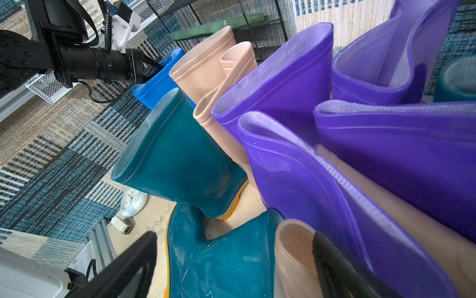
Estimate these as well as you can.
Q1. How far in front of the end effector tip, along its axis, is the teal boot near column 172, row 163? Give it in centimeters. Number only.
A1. 17.2

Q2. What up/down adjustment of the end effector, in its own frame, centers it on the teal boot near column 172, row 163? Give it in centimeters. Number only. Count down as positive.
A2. 5.6

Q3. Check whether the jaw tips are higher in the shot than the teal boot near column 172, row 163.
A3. no

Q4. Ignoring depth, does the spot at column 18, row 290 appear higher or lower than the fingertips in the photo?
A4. lower

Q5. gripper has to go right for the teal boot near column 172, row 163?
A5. no

